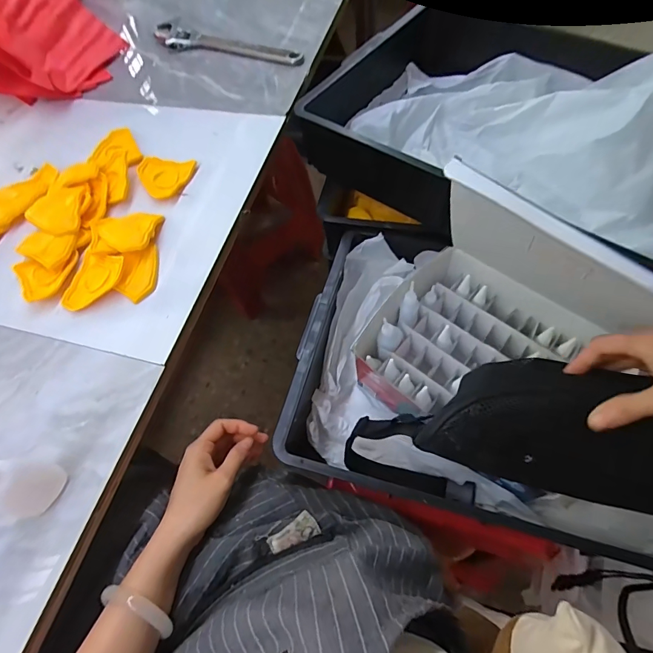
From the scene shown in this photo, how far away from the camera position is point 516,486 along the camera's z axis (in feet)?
1.403

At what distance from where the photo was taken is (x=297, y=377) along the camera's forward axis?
487mm

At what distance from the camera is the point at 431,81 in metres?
0.677

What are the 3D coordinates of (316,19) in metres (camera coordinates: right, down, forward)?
(-0.017, -0.529, 0.693)

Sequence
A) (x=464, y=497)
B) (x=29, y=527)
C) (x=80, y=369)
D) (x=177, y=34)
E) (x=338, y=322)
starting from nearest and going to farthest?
(x=29, y=527), (x=80, y=369), (x=464, y=497), (x=338, y=322), (x=177, y=34)

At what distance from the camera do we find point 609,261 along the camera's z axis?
0.290m

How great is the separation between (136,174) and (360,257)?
325 millimetres

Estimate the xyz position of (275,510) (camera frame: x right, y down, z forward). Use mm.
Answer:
(-54, 195, 426)

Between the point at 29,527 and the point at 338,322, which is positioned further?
the point at 338,322

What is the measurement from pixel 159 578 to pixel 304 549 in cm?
13.4

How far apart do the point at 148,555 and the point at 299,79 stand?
66.8 centimetres

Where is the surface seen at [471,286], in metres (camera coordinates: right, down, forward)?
(0.202, -0.056, 0.559)

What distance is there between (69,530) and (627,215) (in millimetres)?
694

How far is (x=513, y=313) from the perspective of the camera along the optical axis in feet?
1.817

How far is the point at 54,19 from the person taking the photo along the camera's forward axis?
65.7cm

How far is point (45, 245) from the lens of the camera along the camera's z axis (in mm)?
483

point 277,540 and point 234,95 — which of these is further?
point 234,95

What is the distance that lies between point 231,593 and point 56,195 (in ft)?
1.681

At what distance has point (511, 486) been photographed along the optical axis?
0.434 m

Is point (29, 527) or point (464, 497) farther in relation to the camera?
point (464, 497)

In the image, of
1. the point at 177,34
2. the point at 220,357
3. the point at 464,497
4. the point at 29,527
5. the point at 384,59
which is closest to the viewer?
the point at 29,527

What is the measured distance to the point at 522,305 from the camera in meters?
0.540

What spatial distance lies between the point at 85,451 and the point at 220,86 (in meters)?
0.567
